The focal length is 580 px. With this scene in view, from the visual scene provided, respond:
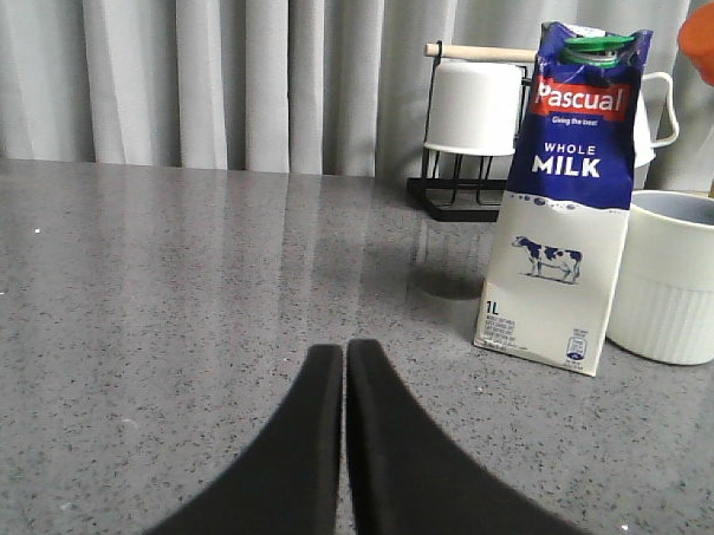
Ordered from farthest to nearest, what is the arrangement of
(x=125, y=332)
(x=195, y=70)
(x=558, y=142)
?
(x=195, y=70)
(x=125, y=332)
(x=558, y=142)

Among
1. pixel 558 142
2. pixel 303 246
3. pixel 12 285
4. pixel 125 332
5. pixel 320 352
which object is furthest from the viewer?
pixel 303 246

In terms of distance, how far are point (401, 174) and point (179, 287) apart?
1.378ft

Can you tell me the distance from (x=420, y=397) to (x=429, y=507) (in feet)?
0.887

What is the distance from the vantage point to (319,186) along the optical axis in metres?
0.711

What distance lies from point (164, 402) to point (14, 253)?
248mm

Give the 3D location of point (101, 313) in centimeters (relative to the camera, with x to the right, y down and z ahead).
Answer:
(-17.0, 3.0, 38.9)

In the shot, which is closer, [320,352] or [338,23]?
[320,352]

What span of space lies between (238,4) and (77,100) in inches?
9.33

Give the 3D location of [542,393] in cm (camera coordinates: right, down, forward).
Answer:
(10.7, 7.3, 34.2)

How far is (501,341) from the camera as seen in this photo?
0.375 m

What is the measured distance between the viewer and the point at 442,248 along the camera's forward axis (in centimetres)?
54.5

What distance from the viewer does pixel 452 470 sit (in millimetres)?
72

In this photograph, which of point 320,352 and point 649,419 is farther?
point 649,419

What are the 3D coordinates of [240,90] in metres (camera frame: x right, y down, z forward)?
(-0.148, -0.225, 0.728)

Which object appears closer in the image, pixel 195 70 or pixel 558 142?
pixel 558 142

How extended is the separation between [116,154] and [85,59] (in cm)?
12.0

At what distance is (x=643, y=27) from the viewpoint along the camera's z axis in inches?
27.92

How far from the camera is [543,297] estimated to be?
1.159ft

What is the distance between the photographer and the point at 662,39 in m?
0.709

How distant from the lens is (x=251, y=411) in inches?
12.09

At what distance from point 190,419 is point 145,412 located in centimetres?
2.4

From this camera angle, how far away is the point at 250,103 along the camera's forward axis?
723 mm
